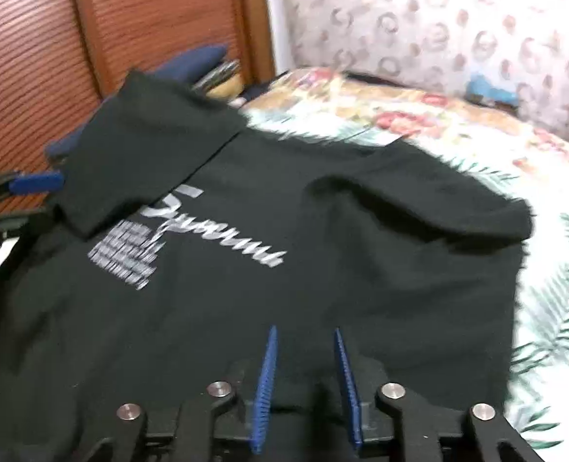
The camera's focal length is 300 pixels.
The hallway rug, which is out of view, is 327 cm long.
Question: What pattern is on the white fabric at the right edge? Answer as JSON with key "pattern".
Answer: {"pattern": "green leaves"}

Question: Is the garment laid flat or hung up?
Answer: Laid flat

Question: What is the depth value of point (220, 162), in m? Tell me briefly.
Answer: Maybe 0.29 metres.

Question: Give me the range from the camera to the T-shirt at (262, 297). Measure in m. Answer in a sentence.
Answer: That's 0.18 metres.

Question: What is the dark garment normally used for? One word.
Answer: Wearing

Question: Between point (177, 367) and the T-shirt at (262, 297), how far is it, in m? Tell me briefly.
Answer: About 0.07 metres.

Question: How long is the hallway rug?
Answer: 327 cm

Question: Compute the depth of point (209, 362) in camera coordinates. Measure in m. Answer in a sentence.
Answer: I'd say 0.15 metres.

